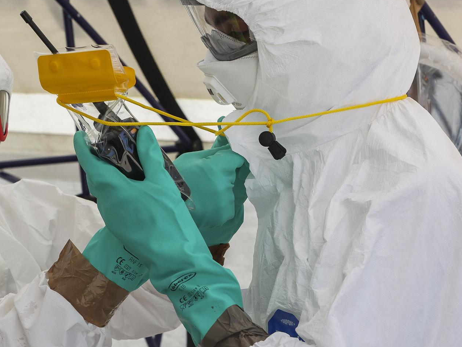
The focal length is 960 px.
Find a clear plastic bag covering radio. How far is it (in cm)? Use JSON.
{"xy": [117, 135], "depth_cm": 126.1}
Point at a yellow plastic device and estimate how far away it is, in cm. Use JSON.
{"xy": [84, 75], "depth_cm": 121.3}
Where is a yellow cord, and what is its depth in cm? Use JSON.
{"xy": [222, 123], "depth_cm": 126.2}
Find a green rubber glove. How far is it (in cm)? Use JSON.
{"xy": [160, 234], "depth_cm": 121.9}
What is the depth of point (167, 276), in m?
1.222
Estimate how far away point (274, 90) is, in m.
1.224
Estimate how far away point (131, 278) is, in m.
1.295
